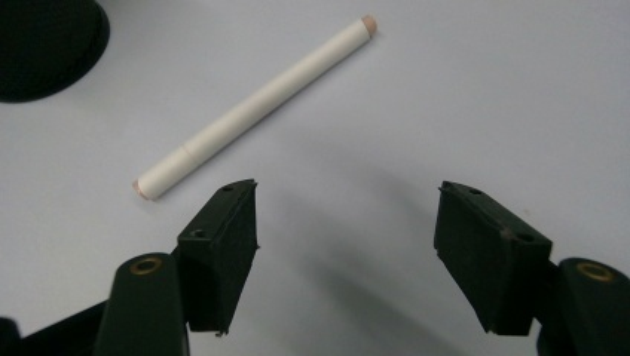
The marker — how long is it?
14.7 cm
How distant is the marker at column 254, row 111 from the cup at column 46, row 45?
11.1 cm
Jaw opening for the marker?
1.2 cm
